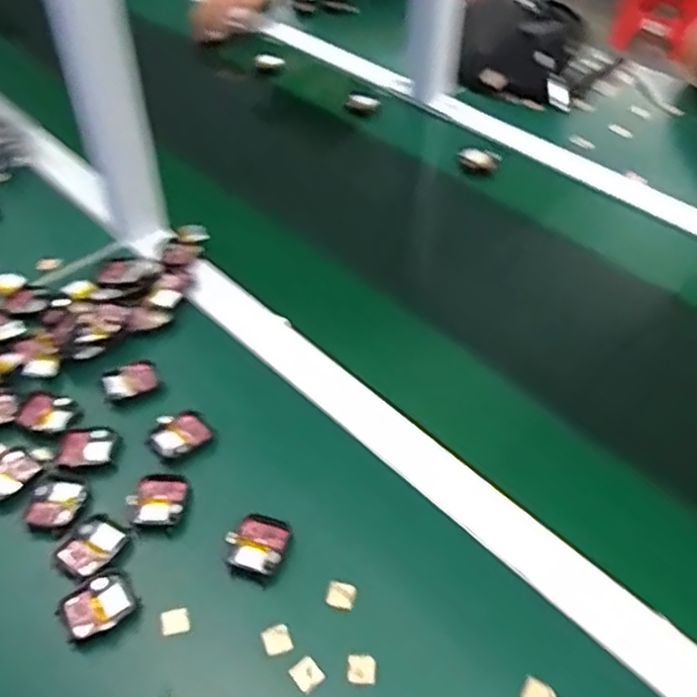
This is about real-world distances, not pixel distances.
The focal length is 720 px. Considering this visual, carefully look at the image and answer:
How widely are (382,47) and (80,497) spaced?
3.480 ft

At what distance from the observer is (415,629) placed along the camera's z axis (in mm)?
459

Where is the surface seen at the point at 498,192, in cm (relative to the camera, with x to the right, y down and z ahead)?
(17.7, -18.4, 84.4)

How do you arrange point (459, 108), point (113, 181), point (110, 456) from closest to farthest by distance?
point (110, 456), point (113, 181), point (459, 108)

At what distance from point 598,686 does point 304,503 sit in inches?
8.86

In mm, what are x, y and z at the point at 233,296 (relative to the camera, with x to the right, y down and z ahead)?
(-110, -49, 680)

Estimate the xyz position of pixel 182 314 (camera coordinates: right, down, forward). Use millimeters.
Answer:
(-152, -31, 655)

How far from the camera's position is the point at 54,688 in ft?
1.417

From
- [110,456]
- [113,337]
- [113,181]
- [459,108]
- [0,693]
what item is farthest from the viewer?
[459,108]

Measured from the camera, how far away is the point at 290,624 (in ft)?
1.507

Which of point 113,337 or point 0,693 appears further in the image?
point 113,337

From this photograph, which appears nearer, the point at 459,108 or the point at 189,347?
the point at 189,347

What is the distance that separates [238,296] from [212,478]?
209 mm

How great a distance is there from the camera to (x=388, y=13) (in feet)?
4.227

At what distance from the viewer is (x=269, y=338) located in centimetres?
64.5

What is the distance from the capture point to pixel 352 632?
45.7 centimetres

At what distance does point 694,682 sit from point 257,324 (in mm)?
430

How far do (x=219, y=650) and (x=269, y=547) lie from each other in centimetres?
7.2

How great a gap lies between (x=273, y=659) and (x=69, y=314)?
14.22 inches

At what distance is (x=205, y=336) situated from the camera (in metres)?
0.645

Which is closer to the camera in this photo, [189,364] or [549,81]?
[189,364]

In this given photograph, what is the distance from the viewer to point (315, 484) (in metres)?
0.541

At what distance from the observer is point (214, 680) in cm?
43.7
